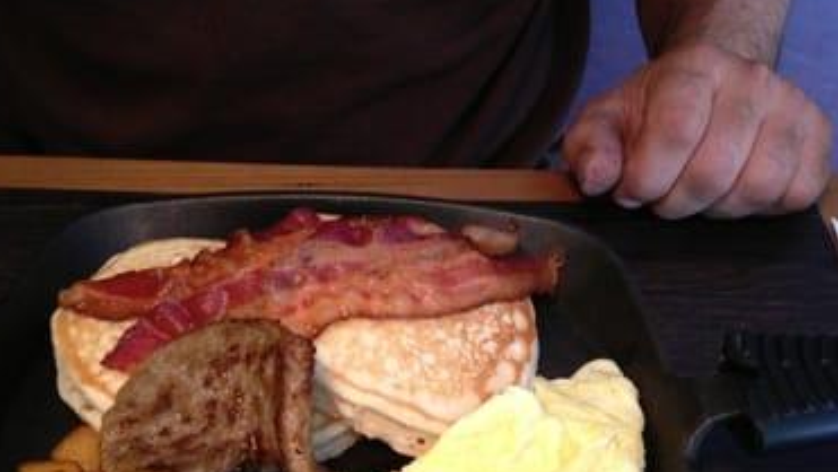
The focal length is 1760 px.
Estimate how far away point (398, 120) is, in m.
0.828
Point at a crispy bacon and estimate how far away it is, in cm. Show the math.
Pixel: (312, 281)
Opposite edges: (64, 303), (556, 254)
Apparent size = √((556 - 64)² + (303 - 254)²) = 494 px
Real size ≈ 18.9 cm
Distance = focal length × real size / apparent size = 1760 × 18.9 / 494 = 67.3 cm
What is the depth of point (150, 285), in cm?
66.8
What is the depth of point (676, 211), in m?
0.780
